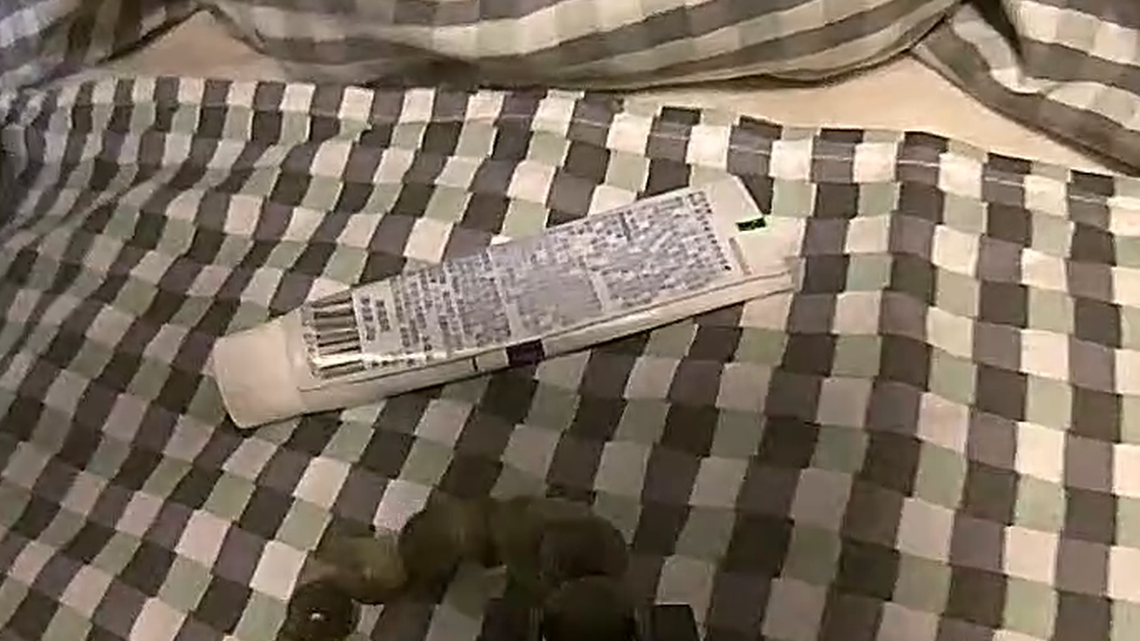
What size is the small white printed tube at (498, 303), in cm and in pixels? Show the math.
Physical size ≈ 12.2 cm
Edges: (218, 382), (789, 223)
Apparent size = √((789 − 218)² + (382 − 223)²) = 593 px
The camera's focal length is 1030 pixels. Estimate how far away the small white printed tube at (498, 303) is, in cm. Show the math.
Depth = focal length × physical size / apparent size = 1030 × 12.2 / 593 = 21.2 cm
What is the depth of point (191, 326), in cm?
22.4
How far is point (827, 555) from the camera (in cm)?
16.4
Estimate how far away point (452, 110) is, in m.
0.243
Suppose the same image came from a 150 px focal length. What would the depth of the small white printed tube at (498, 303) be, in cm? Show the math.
Depth = focal length × physical size / apparent size = 150 × 12.2 / 593 = 3.1 cm
